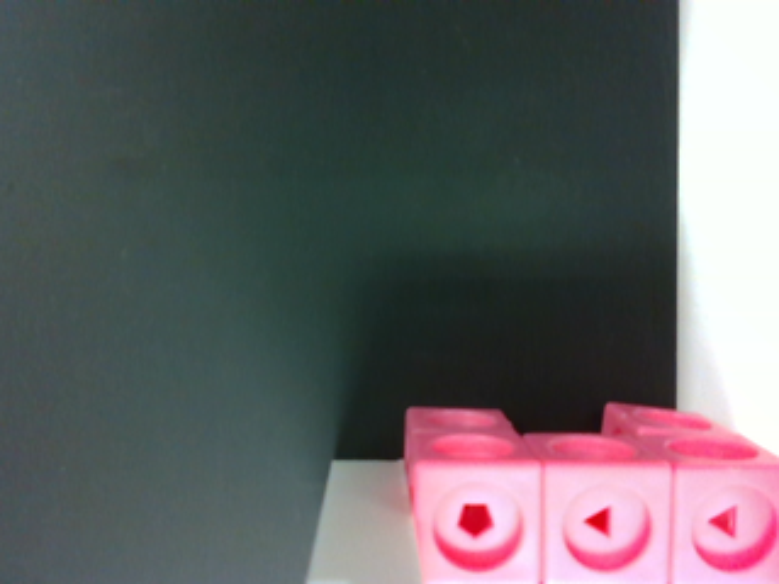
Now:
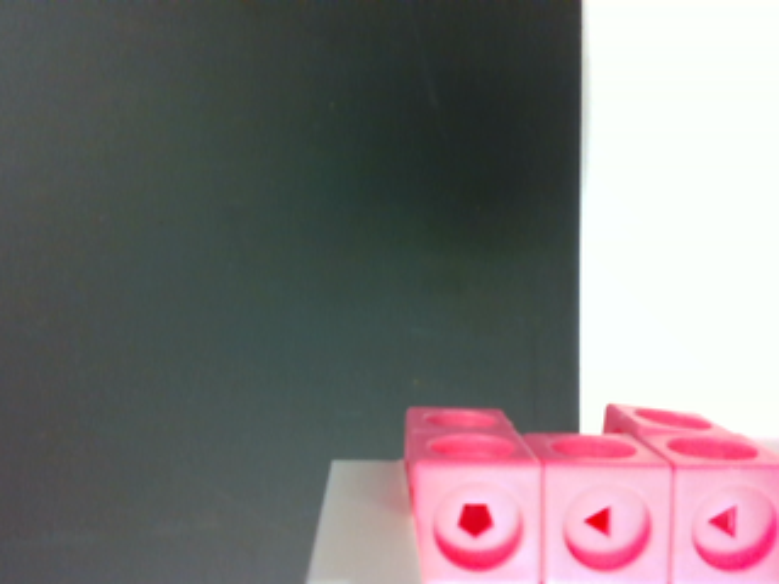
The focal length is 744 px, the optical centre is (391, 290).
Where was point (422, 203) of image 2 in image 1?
[439, 163]
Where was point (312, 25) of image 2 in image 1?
out of view
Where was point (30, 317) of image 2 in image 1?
out of view
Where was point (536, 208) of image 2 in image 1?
[619, 171]
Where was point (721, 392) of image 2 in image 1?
out of view
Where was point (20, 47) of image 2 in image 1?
out of view
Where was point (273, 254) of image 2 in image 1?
[203, 242]
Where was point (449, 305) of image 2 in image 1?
[479, 324]
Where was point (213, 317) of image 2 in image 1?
[106, 342]
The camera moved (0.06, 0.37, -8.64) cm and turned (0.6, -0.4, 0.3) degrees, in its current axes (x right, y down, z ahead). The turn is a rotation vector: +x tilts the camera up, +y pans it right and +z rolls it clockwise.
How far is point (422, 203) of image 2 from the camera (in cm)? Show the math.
In image 1: (439, 163)
Lens distortion: small
Without the rotation = (439, 163) rotated by (-0.6, 0.4, -0.3) degrees = (443, 171)
Parallax in y = 171 - 203 = -32 px
Pixels from centre = 171 - 290 = -119 px
Depth = (focal length × move down - pixels from centre × move ahead) / parallax = (744 × 0.37 - (-119) × (-8.64)) / (-32) = (275.28 - 1028.16) / (-32) = -752.88 / (-32) = 23.5 cm
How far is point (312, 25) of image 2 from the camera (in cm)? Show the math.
In image 1: out of view, so can't triangulate
Depth ≈ 23.2 cm
